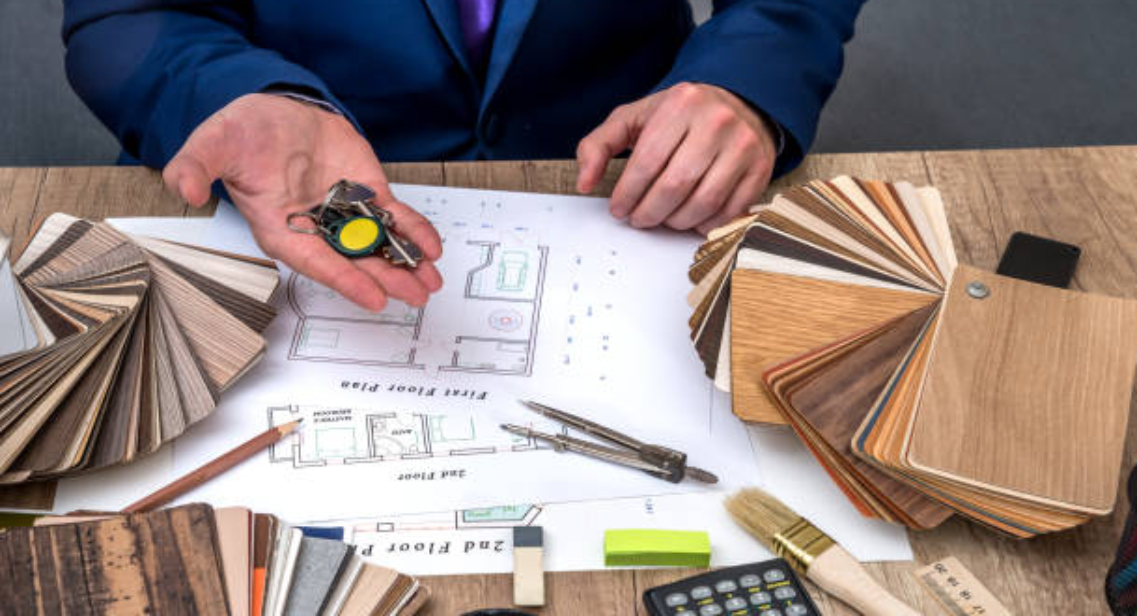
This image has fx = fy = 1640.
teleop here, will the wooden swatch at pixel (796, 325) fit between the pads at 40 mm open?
No
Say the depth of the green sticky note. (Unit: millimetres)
About 829 mm
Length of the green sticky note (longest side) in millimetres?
About 53 mm
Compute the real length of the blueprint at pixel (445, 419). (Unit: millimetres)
About 451 mm
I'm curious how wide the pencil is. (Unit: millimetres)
About 7 mm
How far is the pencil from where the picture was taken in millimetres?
About 860 mm
